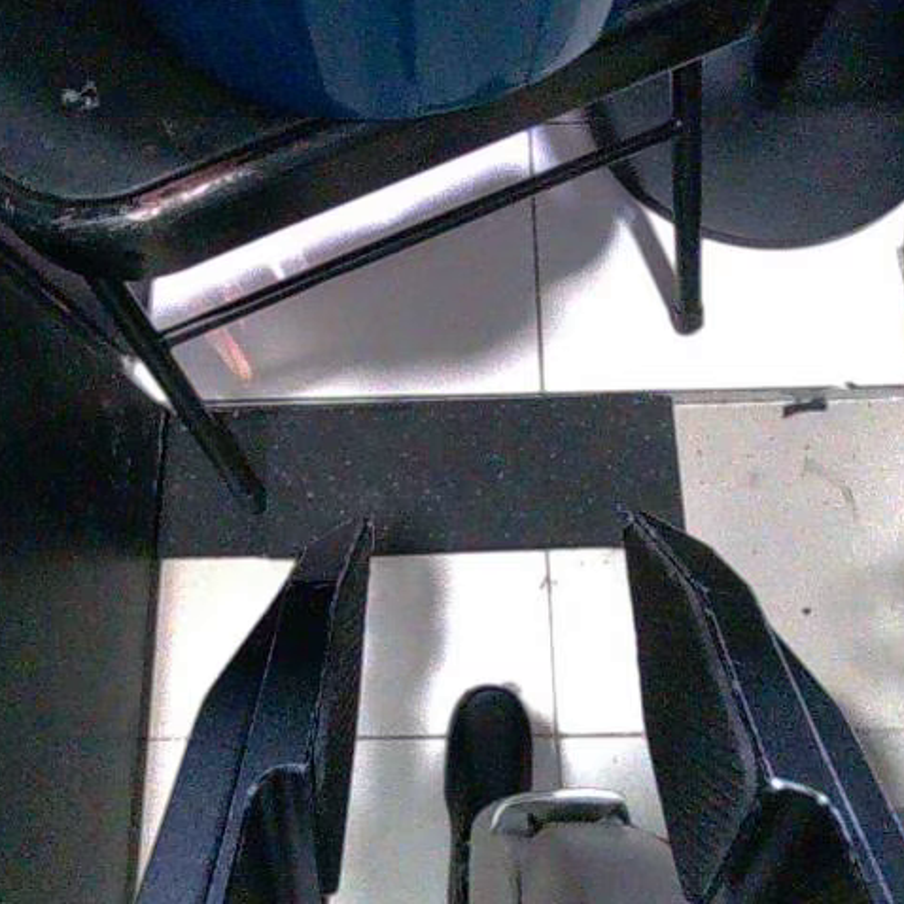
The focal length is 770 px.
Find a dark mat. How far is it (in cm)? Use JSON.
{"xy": [418, 471], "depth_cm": 66.1}
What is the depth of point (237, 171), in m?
0.30
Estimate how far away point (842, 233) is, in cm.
66.9
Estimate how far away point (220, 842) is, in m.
0.06
